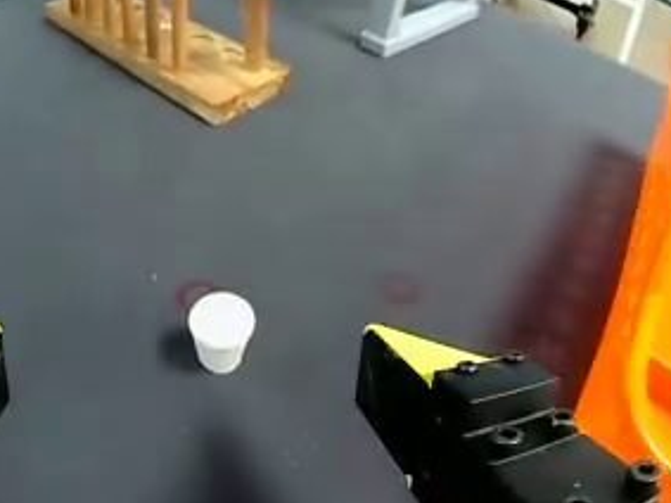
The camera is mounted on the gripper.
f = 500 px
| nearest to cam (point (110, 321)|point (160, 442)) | point (160, 442) |
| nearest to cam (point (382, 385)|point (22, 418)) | point (382, 385) |
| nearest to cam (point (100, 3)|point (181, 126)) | point (181, 126) |
